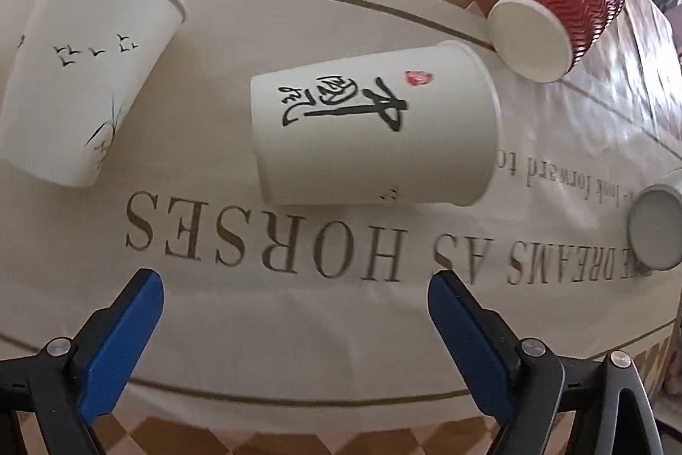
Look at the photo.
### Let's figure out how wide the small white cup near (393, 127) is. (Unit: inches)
My estimate is 2.3 inches.

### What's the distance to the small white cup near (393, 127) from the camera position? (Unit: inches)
It's 4.6 inches away.

